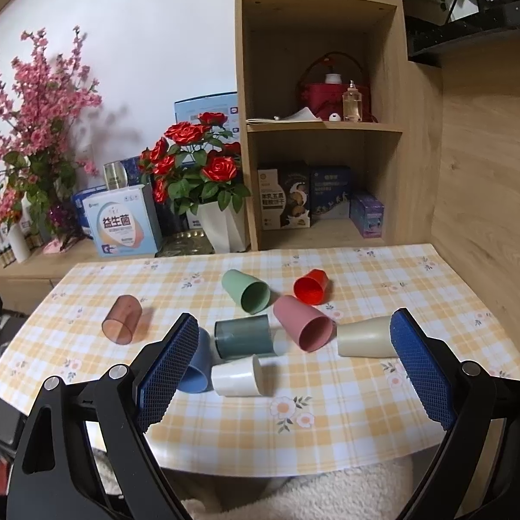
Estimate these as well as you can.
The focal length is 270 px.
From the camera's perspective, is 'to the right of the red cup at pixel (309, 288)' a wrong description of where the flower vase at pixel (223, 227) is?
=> yes
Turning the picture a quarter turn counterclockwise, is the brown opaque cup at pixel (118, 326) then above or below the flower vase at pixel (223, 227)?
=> below
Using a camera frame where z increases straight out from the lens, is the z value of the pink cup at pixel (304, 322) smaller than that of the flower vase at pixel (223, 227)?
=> yes
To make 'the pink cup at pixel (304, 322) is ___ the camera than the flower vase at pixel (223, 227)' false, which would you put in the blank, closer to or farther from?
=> farther from
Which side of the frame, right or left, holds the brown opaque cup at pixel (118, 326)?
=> left
